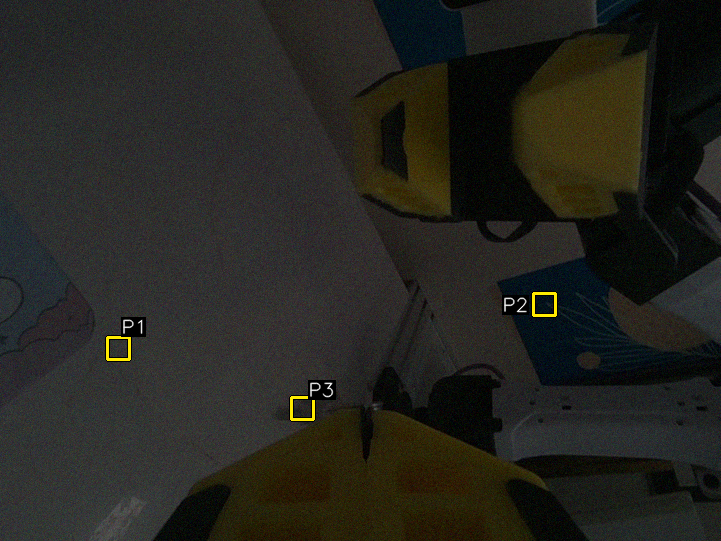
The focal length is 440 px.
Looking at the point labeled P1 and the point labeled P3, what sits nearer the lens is the point labeled P1.
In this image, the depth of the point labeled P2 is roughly 28.0 inches.
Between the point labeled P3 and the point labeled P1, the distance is 7.5 inches.
